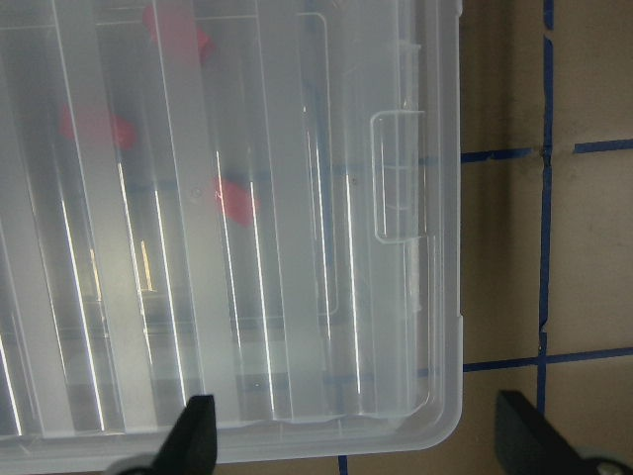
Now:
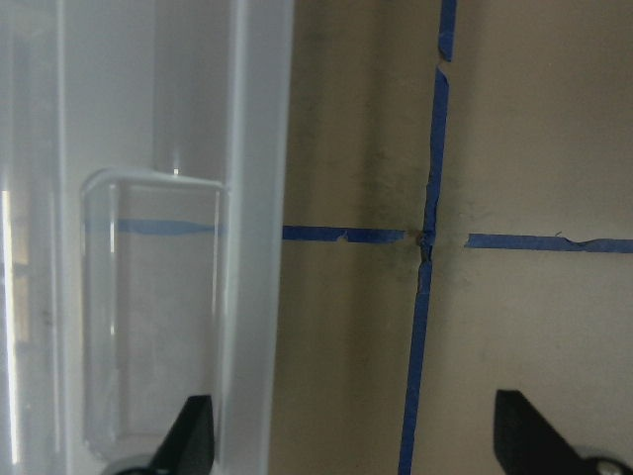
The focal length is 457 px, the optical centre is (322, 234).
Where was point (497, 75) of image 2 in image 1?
[584, 34]
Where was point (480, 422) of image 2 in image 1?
[592, 273]
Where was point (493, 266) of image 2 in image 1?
[592, 164]
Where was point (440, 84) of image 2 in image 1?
[547, 46]
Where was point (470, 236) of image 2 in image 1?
[575, 145]
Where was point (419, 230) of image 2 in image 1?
[541, 145]
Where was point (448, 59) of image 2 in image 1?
[551, 28]
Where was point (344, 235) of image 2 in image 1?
[492, 155]
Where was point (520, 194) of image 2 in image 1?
[607, 112]
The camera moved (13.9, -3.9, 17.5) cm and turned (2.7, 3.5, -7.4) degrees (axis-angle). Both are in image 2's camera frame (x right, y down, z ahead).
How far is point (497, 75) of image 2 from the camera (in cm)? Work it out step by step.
In image 1: (584, 34)
Lens distortion: small
With the camera's turn undone = (584, 34) rotated by (-2.7, -3.5, 7.4) degrees = (565, 97)
Shift in x = 565 − 497 = 68 px
Pixels from centre = 565 − 322 = 243 px
Depth = (focal length × move right − pixels from centre × move ahead) / shift = (457 × 13.9 − 243 × 17.5) / 68 = (6352.3 − 4252.5) / 68 = 2099.8 / 68 = 30.9 cm
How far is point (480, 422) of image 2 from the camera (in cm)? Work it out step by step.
In image 1: (592, 273)
Lens distortion: small
With the camera's turn undone = (592, 273) rotated by (-2.7, -3.5, 7.4) degrees = (549, 325)
Shift in y = 325 − 422 = -97 px
Pixels from centre = 325 − 234 = 91 px
Depth = (focal length × move down − pixels from centre × move ahead) / shift = (457 × (-3.9) − 91 × 17.5) / (-97) = (-1782.3 − 1592.5) / (-97) = -3374.8 / (-97) = 34.8 cm
